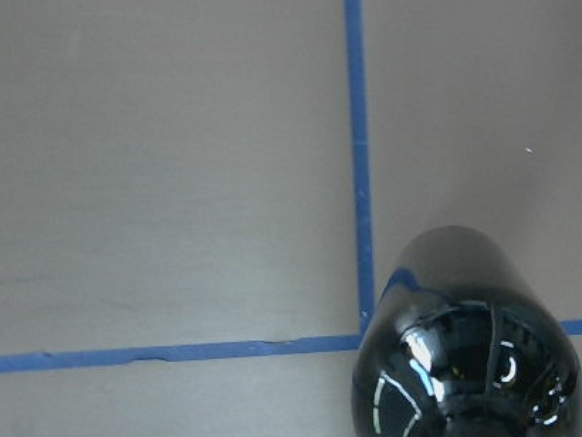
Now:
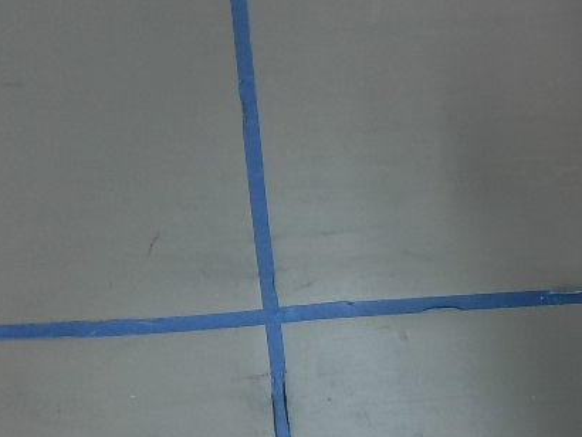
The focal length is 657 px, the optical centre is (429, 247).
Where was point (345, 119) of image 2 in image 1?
[38, 161]
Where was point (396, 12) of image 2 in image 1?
[92, 52]
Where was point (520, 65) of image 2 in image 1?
[224, 112]
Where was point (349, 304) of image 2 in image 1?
[46, 354]
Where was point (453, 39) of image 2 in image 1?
[154, 82]
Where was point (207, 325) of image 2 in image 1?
out of view
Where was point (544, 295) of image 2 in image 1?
[255, 346]
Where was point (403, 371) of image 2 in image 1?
[106, 425]
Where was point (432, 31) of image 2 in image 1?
[131, 74]
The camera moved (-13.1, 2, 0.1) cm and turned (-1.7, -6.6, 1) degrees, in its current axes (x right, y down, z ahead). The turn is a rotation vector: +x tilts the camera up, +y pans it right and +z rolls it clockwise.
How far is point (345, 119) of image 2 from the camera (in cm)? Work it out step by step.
Match in image 1: (38, 161)
Lens distortion: small
Corrected for the turn = (38, 161) rotated by (1.7, 6.6, -1) degrees = (132, 153)
Disparity in x = 132 - 345 = -213 px
Pixels from centre = 132 - 429 = -297 px
Depth = (focal length · move right - pixels from centre · move ahead) / disparity = (657 · (-13.1) - (-297) · 0.1) / (-213) = (-8606.7 - (-29.7)) / (-213) = -8577 / (-213) = 40.3 cm
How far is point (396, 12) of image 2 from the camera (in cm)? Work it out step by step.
Match in image 1: (92, 52)
Lens distortion: small
Corrected for the turn = (92, 52) rotated by (1.7, 6.6, -1) degrees = (177, 46)
Disparity in x = 177 - 396 = -219 px
Pixels from centre = 177 - 429 = -252 px
Depth = (focal length · move right - pixels from centre · move ahead) / disparity = (657 · (-13.1) - (-252) · 0.1) / (-219) = (-8606.7 - (-25.2)) / (-219) = -8581.5 / (-219) = 39.2 cm
